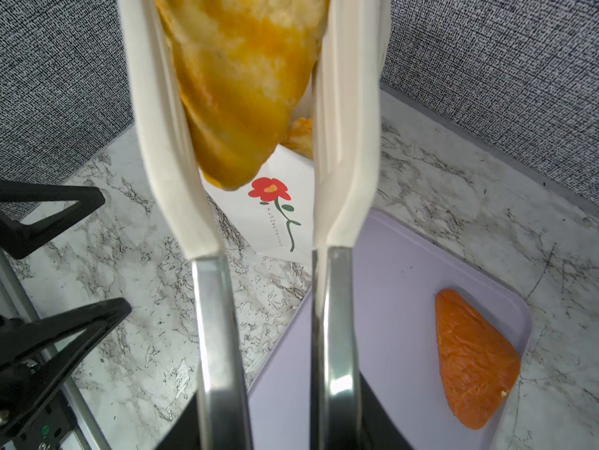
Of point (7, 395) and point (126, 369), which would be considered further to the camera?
point (126, 369)

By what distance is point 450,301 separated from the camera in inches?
13.84

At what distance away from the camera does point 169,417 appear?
347 mm

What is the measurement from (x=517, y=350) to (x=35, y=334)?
486 mm

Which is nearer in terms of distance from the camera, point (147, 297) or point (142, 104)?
point (142, 104)

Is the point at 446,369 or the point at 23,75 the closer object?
the point at 446,369

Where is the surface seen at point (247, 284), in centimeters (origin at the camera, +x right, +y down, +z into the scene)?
(-8.4, 8.7, 39.7)

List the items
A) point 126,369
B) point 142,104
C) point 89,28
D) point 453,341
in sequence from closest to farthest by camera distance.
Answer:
point 142,104
point 453,341
point 126,369
point 89,28

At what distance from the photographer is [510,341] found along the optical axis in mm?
357

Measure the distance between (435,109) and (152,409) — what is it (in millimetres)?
673

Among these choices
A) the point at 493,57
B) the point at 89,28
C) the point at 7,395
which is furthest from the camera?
the point at 89,28

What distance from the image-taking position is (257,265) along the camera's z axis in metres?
0.406

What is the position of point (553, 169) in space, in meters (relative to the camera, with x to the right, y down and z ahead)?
(0.420, -0.087, 0.439)

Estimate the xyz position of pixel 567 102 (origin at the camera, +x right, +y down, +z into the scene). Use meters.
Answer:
(0.379, -0.163, 0.372)

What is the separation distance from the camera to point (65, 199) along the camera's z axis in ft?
0.574

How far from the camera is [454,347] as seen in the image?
324 millimetres

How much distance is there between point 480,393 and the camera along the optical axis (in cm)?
31.1

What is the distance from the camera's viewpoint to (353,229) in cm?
6.8

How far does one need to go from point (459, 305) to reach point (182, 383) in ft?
1.293

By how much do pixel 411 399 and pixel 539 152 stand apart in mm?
422

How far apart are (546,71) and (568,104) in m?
0.056

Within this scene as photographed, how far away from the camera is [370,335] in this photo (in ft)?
1.194

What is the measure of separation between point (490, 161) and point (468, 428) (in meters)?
0.375
